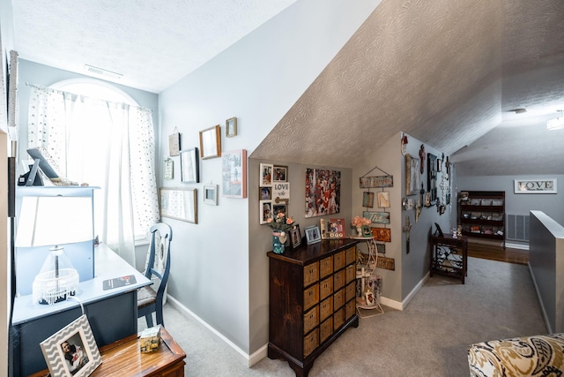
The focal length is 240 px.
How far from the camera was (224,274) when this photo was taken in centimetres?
216

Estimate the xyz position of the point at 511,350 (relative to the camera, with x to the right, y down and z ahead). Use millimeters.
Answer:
(1131, 799, 1187)

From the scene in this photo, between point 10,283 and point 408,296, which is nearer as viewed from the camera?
point 10,283

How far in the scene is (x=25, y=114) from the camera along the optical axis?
2.25 m

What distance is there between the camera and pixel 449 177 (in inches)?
216

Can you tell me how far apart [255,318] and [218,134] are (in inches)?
62.9

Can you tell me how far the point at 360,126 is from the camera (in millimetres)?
2287

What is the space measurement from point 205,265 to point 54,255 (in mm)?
1211

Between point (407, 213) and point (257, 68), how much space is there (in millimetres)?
2396

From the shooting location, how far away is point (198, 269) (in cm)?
248

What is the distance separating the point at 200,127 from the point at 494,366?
2.67 metres

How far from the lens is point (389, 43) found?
4.90 feet

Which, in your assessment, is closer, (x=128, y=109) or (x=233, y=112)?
(x=233, y=112)

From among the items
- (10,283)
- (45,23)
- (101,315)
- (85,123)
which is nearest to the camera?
(10,283)

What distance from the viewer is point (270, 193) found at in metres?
2.06

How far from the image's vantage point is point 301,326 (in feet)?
5.92

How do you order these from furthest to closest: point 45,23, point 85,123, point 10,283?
point 85,123, point 45,23, point 10,283

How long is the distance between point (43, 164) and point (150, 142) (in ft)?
4.84

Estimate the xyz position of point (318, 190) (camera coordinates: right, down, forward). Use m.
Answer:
(0.39, 0.02, 2.59)

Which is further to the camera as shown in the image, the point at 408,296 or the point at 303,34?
the point at 408,296

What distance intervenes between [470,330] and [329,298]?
157 centimetres

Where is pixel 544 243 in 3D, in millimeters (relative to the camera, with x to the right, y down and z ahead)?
(3059, 637, 2811)

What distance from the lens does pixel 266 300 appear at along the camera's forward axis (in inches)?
81.1
